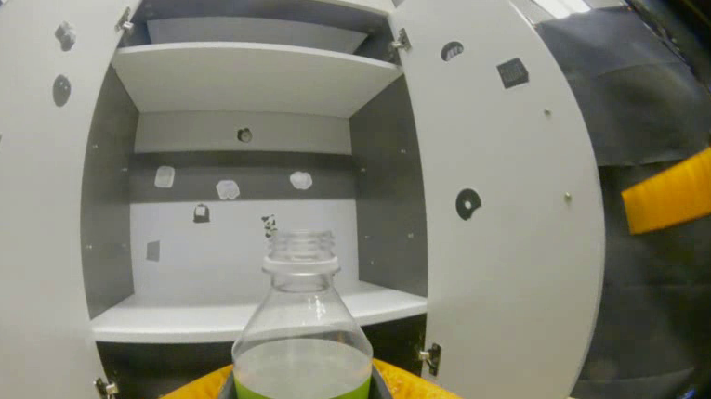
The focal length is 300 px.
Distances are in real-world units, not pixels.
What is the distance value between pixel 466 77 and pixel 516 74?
84 mm

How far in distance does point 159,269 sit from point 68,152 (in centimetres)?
35.9

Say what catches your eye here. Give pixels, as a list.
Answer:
- clear bottle (302, 377)

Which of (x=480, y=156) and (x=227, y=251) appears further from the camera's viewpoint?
(x=227, y=251)

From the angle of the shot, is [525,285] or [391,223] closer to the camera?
[525,285]

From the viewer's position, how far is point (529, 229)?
270mm

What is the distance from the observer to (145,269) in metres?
0.45

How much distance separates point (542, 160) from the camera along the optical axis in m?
0.26

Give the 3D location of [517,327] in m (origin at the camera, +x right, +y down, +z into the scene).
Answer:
(0.184, 0.148, 0.263)

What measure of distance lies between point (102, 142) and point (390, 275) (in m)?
0.55

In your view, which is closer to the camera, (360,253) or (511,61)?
(511,61)

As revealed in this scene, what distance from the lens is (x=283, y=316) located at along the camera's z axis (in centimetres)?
10.5

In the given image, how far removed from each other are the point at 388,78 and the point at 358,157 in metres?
0.22

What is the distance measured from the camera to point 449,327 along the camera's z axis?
1.181 ft

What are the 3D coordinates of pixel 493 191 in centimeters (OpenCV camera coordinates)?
(16.0, -1.4, 31.9)

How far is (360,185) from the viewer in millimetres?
654

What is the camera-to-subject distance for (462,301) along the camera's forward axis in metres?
0.35

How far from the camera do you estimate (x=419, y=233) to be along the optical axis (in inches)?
17.84
